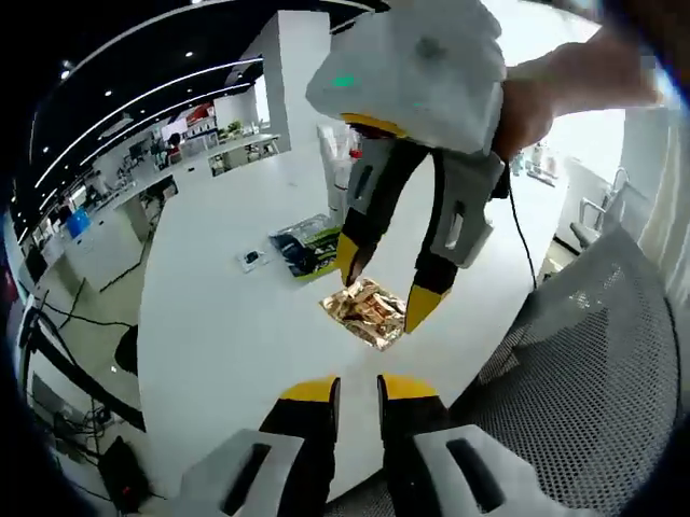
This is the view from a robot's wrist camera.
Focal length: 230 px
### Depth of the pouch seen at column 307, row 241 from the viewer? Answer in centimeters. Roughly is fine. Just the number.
37

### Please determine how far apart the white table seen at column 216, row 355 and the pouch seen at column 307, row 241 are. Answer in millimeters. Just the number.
227

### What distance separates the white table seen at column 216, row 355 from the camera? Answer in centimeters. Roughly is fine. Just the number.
21

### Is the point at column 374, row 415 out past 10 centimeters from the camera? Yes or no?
Yes.

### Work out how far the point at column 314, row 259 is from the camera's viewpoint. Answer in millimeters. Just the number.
331

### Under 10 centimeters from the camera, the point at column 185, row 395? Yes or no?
No.

